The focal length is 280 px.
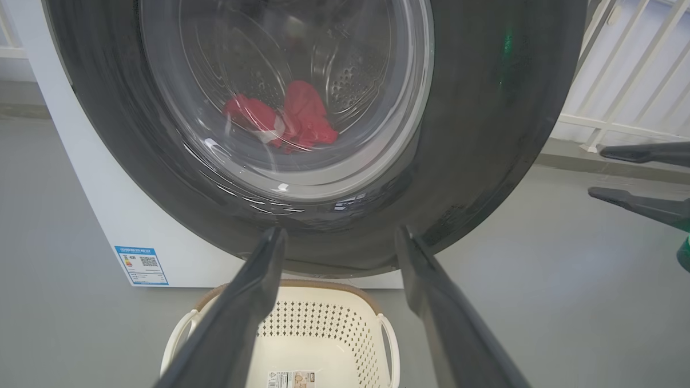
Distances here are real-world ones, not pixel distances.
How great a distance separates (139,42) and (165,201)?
0.657ft

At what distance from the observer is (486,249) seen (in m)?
0.81

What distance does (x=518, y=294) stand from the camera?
2.291 ft

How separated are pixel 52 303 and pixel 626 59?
209.4 cm

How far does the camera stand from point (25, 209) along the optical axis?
0.67 metres

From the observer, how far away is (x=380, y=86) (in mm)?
394

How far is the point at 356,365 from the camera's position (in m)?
0.50

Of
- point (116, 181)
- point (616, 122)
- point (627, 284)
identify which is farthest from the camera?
point (616, 122)

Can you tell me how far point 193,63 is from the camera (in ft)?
1.22

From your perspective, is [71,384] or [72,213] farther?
[72,213]

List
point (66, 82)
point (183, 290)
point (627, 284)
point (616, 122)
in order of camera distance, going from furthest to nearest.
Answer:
1. point (616, 122)
2. point (627, 284)
3. point (183, 290)
4. point (66, 82)

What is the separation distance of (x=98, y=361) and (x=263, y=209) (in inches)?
16.31

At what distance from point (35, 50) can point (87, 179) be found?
0.18 metres

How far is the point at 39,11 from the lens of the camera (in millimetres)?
265

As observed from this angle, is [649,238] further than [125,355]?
Yes

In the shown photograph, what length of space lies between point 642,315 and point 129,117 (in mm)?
1138

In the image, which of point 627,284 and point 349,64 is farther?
point 627,284

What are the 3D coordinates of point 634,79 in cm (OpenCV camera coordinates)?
(132.0, -52.2, 123.7)

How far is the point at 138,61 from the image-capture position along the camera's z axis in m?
0.31

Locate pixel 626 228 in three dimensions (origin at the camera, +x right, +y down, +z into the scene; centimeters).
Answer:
(100.4, 12.2, 98.9)

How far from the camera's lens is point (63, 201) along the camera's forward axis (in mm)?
707

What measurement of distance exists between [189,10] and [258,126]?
176 mm

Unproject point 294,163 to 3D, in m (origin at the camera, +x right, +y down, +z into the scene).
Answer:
(-0.078, -0.045, 0.433)
